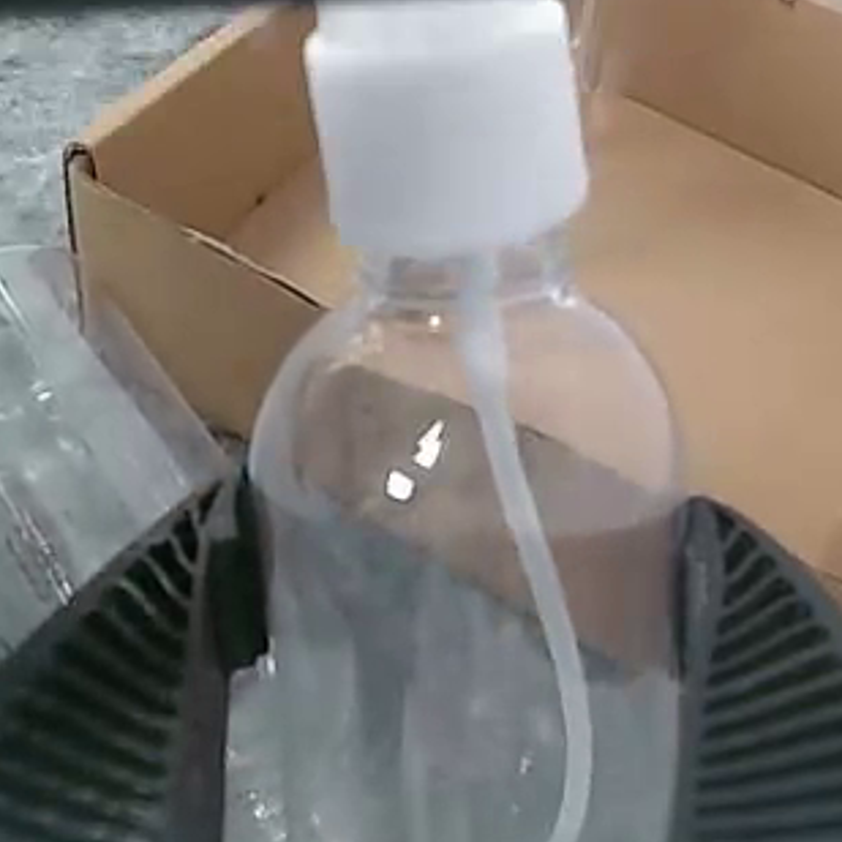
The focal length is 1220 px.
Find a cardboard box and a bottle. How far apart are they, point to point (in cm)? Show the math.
Cardboard box: pixel (810, 224), depth ≈ 31.9 cm
Bottle: pixel (464, 459), depth ≈ 11.0 cm
Gap across the image ≈ 9.8 cm
Depth gap = 31.9 - 11.0 = 20.9 cm
Straight-line distance = sqrt(gap across the image^2 + depth gap^2) = sqrt(9.8^2 + 20.9^2) = 23.1 cm
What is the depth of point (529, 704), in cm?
11.8
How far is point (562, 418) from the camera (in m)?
0.112
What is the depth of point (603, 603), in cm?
11.6
